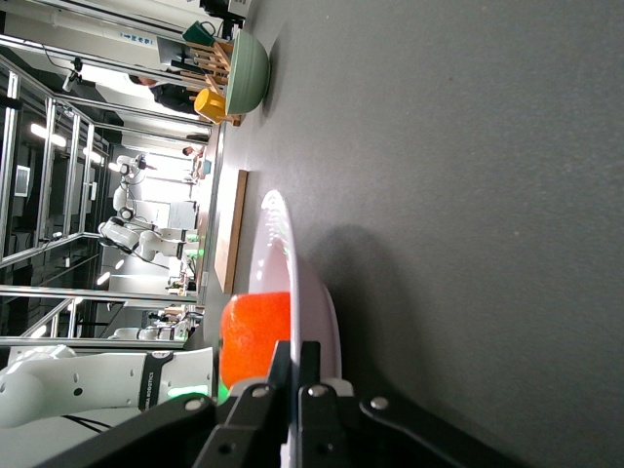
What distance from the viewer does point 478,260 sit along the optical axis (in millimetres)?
127

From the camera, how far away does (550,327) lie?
0.328ft

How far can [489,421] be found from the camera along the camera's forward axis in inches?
4.51

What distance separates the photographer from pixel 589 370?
89 millimetres

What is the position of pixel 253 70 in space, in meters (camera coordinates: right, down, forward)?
(-0.094, -0.248, 0.566)

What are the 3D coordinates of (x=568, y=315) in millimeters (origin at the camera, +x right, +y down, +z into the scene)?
(65, 21, 96)

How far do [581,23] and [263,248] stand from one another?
0.23 metres

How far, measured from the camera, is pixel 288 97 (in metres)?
0.45

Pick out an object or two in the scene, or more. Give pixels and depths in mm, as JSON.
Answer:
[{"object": "plate", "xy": [292, 292], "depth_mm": 165}, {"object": "orange", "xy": [254, 337], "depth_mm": 201}]

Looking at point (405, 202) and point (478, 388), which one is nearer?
point (478, 388)

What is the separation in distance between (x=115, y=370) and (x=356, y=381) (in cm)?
71.9

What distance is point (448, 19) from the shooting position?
6.29 inches

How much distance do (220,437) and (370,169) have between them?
0.525 feet

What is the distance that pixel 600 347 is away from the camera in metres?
0.09

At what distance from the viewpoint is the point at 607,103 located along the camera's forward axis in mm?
93

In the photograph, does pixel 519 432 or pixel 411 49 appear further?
pixel 411 49

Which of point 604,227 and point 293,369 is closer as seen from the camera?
point 604,227

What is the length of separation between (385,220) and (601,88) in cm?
10.8
